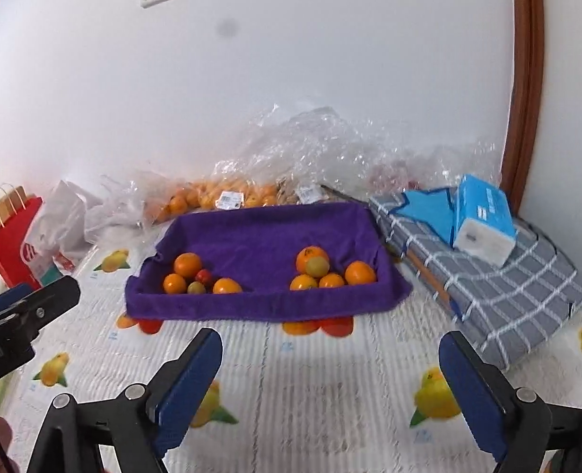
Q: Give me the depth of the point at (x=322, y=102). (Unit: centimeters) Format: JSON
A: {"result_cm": 55.2}
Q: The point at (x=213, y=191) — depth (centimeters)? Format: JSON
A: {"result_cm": 58.6}
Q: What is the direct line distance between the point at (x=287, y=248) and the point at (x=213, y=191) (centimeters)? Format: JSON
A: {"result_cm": 23.9}
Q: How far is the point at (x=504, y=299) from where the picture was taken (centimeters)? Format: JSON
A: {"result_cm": 28.3}
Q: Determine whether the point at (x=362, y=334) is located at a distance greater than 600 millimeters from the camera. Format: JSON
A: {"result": false}
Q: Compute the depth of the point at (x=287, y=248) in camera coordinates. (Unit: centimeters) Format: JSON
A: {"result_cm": 44.4}
